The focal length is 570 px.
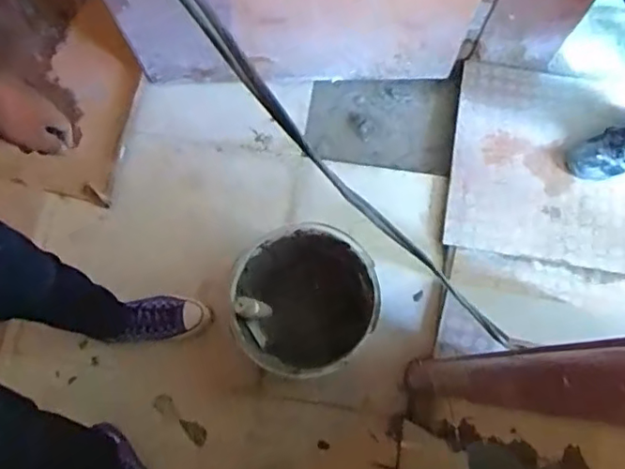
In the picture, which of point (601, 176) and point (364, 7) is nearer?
point (364, 7)

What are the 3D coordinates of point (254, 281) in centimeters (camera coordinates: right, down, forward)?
(-14.4, 11.8, 141.7)

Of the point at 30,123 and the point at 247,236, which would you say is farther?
the point at 247,236

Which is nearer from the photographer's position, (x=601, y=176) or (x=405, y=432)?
(x=405, y=432)

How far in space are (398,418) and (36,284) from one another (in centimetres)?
81.7

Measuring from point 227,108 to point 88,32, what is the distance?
40.9 cm

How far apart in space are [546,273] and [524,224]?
0.417 feet

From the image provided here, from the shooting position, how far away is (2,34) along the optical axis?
1.667 meters

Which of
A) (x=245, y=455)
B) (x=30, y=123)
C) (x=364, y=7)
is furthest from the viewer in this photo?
(x=245, y=455)

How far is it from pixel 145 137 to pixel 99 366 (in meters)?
0.577

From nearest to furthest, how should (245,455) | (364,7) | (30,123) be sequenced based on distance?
1. (30,123)
2. (364,7)
3. (245,455)

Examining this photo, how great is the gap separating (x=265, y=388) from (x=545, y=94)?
1.045 meters

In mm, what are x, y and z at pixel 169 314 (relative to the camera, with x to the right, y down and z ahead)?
(-326, 183, 1295)

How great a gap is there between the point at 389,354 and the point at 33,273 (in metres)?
0.825

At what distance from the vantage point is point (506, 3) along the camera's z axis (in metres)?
1.265

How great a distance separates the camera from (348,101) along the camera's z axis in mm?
1488

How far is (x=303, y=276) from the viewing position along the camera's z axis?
4.555 feet

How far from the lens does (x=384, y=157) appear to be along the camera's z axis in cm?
146.2

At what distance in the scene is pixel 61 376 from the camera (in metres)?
1.309

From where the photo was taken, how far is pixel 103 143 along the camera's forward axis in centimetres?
145.0

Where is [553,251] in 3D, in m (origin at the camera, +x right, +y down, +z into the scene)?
(0.575, 0.041, 1.360)

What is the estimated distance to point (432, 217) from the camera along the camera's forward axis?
54.69 inches

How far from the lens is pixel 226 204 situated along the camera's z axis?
1451 millimetres
